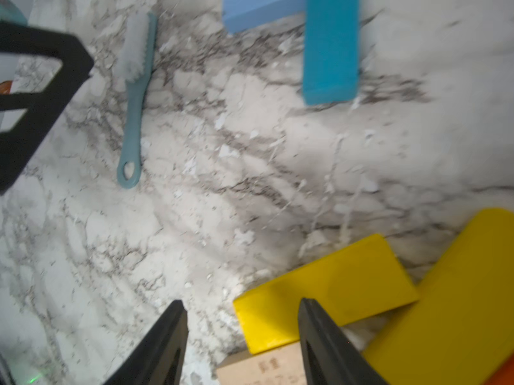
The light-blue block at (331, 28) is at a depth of 12.3 cm.
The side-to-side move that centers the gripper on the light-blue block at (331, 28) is 5.2 cm right.
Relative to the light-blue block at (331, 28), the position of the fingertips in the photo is lower.
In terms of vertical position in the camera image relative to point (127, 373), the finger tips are further up.
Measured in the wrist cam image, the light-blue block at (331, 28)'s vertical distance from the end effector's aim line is 11.0 cm up.
